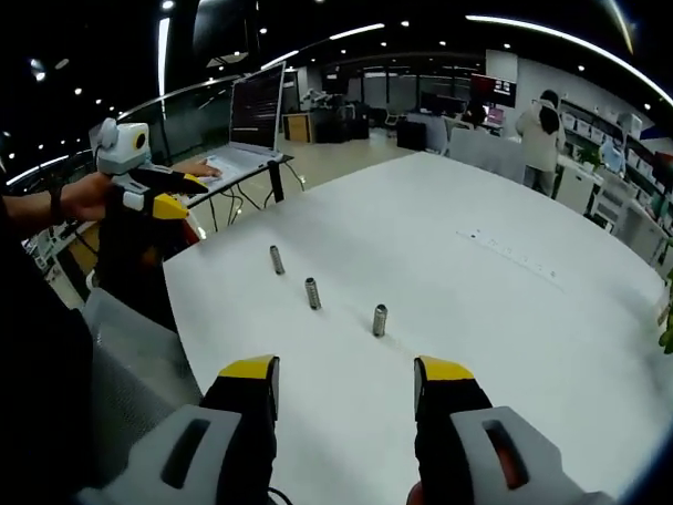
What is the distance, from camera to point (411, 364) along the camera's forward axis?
264 mm

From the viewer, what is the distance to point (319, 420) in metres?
0.217

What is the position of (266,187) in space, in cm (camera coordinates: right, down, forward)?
(-93.7, -86.6, 295.3)

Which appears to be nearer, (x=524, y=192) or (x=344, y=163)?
(x=524, y=192)

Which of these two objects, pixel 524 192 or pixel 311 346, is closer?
pixel 311 346

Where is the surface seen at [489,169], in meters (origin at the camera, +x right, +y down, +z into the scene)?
(0.790, -0.435, 0.974)

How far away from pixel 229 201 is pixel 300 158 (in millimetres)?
1673

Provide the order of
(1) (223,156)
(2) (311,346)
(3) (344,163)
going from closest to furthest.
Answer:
(2) (311,346) < (1) (223,156) < (3) (344,163)

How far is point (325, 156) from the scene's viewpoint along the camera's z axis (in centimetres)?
387.3

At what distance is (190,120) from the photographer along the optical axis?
4282mm

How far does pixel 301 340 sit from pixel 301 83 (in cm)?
640.6

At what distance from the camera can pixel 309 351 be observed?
293mm

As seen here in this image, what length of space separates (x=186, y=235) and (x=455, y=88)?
5.699 m

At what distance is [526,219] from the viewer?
525 millimetres

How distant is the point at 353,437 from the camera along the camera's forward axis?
197 millimetres

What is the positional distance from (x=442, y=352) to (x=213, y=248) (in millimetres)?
518

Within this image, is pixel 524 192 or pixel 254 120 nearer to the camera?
pixel 254 120

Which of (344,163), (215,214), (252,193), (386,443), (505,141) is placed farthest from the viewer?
(344,163)

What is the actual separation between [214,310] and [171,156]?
612.7 centimetres

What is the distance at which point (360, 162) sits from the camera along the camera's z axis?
11.343 ft

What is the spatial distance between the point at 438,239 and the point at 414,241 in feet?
0.189

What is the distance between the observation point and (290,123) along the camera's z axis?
4.825 m

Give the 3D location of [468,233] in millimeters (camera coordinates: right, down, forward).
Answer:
(306, -47, 481)
